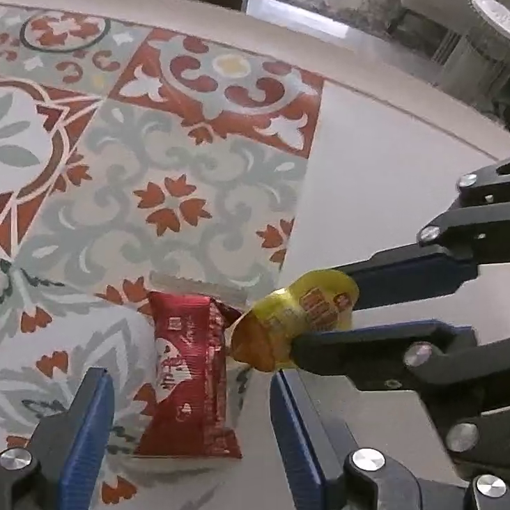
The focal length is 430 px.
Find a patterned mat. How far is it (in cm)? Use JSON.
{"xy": [3, 160], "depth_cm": 17.1}
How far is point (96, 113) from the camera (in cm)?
18.4
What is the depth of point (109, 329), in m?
0.149
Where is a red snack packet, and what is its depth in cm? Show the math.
Position in the image: (191, 380)
Edges: (187, 458), (200, 294)
Apparent size = √((200 - 187)² + (458 - 294)²) = 165 px
Actual size ≈ 5.3 cm
Distance = focal length · actual size / apparent size = 430 · 5.3 / 165 = 13.8 cm
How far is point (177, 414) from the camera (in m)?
0.124
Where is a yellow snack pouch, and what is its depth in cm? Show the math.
Position in the image: (289, 324)
Edges: (236, 360), (353, 279)
Apparent size = √((353 - 236)² + (360 - 279)²) = 142 px
Actual size ≈ 4.8 cm
Distance = focal length · actual size / apparent size = 430 · 4.8 / 142 = 14.5 cm
